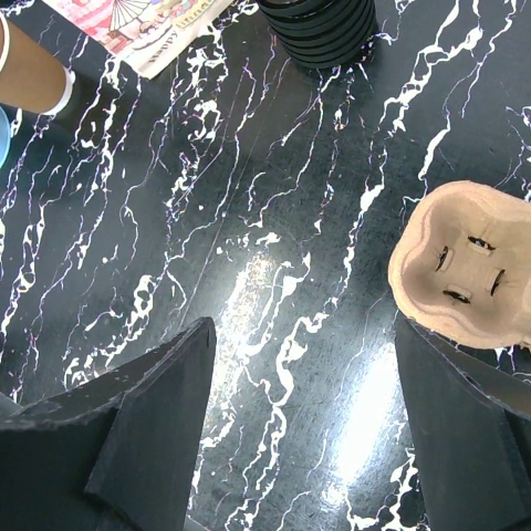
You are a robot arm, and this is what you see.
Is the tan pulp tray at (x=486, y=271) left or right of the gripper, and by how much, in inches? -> Right: 5.4 inches.
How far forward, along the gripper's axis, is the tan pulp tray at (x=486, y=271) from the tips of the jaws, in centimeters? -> 13.1 centimeters.
